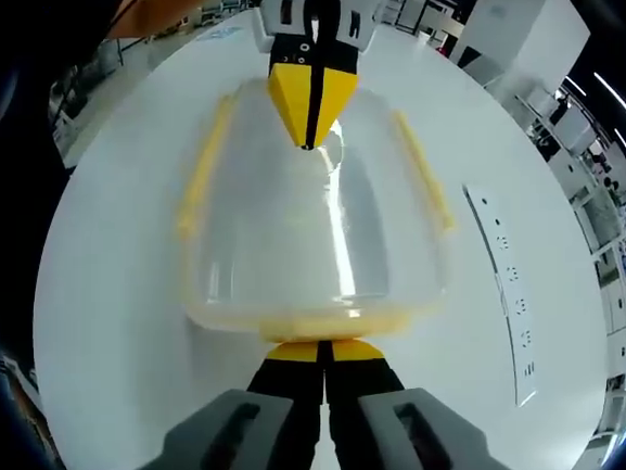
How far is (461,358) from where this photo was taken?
6.03 inches

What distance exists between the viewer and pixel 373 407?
5.0 centimetres

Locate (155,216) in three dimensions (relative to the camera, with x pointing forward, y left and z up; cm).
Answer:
(18.1, 15.0, 1.8)

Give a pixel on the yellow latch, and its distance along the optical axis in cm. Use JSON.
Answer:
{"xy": [317, 326], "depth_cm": 8.4}

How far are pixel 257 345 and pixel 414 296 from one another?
133 mm

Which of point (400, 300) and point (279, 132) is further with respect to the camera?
point (279, 132)

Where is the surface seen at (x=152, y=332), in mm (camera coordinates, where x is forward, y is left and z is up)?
(135, 127, -75)

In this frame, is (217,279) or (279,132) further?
(279,132)

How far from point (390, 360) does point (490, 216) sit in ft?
0.765

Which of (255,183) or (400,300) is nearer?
(400,300)

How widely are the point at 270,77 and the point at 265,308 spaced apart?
0.152 meters

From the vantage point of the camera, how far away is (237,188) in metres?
0.206

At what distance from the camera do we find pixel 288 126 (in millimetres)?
118

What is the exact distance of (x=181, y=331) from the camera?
141mm

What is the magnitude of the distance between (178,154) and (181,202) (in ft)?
0.240

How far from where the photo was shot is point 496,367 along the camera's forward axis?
0.485 ft

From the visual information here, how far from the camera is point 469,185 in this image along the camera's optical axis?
261 millimetres

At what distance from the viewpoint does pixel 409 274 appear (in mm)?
188

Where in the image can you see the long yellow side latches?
(205, 167)
